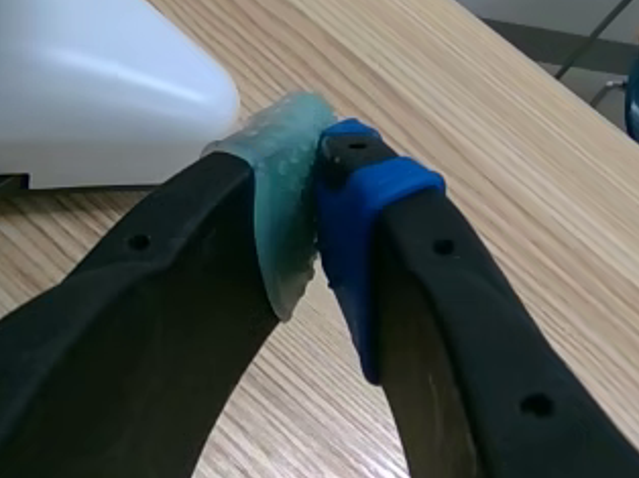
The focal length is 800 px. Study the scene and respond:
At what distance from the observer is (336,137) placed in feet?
0.398

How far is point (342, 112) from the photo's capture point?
0.329 meters

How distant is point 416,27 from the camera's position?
0.369 meters

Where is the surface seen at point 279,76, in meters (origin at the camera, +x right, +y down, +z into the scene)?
(-0.016, -0.068, 0.330)

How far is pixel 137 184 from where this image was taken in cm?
27.6

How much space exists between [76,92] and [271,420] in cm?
11.7

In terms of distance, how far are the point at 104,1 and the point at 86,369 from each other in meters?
0.202

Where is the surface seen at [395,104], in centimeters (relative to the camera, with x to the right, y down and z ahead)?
(3.3, -5.8, 33.9)

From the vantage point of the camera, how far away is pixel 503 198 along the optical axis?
0.329 metres

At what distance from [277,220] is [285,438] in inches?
6.06

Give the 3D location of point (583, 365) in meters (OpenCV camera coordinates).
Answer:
(0.099, 0.047, 0.298)

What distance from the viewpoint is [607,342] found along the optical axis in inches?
12.03

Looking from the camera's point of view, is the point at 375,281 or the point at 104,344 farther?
the point at 375,281

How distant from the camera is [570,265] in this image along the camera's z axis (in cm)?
32.0

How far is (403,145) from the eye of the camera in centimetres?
33.0

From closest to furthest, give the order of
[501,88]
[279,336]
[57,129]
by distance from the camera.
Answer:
[57,129], [279,336], [501,88]

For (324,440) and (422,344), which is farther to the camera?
(324,440)

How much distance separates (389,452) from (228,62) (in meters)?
0.166

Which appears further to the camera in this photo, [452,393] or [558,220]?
[558,220]

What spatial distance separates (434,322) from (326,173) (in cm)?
4.2

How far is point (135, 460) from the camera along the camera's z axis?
0.288 feet

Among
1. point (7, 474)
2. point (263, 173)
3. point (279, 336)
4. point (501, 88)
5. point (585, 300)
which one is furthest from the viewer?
point (501, 88)

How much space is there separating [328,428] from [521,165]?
0.146 m
